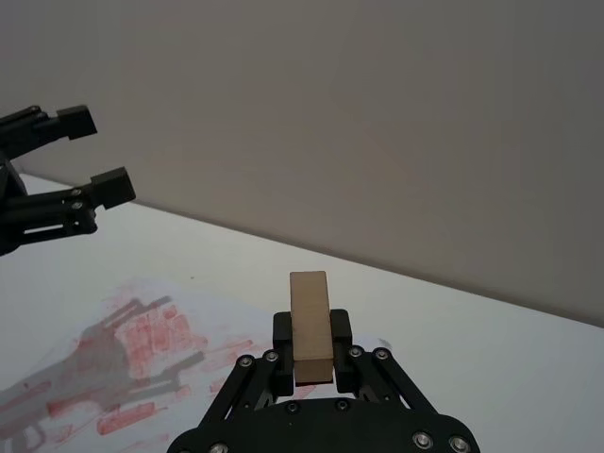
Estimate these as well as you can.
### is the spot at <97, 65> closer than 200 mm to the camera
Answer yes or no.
no

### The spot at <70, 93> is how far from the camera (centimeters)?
46.0

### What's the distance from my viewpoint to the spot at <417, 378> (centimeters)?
30.4

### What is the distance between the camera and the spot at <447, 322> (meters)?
0.351

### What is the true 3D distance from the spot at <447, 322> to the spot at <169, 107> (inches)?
14.7

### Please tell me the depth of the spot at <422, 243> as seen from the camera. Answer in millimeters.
382

